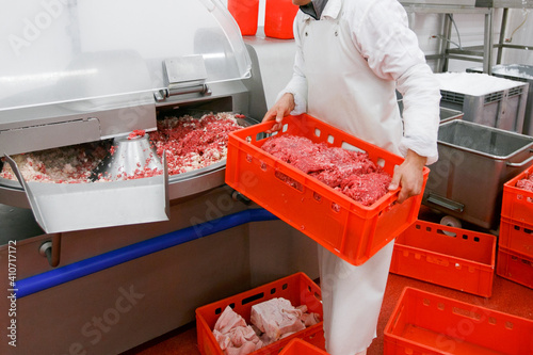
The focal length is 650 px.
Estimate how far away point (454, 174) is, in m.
3.492
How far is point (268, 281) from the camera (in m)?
2.966
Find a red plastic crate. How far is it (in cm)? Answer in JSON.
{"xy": [318, 197], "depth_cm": 205.3}
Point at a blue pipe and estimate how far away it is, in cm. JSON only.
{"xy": [135, 251], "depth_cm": 248.3}
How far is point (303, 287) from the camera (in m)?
2.944
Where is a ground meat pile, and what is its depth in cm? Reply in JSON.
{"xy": [333, 166], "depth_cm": 214.2}
